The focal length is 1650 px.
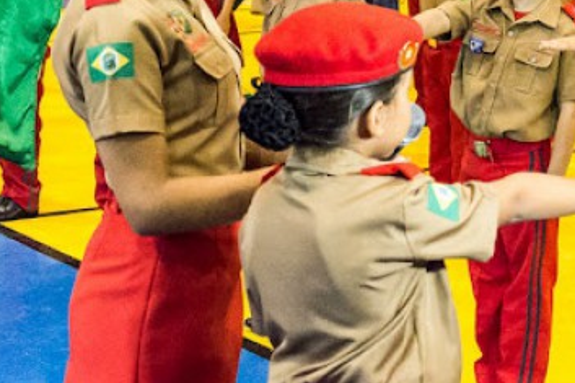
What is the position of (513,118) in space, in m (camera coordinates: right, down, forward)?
(0.78, -0.25, 5.68)

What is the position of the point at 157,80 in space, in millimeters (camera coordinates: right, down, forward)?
(-240, -204, 3026)

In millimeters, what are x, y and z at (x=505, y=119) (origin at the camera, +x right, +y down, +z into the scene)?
(752, -247, 5695)

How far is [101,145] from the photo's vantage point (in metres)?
3.04

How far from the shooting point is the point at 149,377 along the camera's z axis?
3.15 metres

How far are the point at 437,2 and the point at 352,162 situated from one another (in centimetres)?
576

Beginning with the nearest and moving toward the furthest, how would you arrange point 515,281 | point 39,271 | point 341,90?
point 341,90, point 515,281, point 39,271

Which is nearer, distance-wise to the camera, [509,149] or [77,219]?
[509,149]

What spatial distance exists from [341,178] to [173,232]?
326 millimetres

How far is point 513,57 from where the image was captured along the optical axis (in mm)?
5748

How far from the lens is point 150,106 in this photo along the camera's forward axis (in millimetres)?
2998

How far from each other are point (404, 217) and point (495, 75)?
9.53 feet

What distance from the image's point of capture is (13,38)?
3.84 metres

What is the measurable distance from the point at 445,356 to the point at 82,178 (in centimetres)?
656

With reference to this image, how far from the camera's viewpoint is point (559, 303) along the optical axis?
283 inches

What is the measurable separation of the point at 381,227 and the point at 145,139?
46 centimetres

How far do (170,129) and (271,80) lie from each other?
233 mm

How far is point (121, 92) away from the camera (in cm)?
298

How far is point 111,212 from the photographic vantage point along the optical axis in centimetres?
317

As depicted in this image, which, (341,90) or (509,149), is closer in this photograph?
(341,90)

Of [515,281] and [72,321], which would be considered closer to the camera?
[72,321]

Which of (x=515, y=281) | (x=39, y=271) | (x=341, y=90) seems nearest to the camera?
(x=341, y=90)

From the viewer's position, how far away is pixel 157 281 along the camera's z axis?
312 centimetres
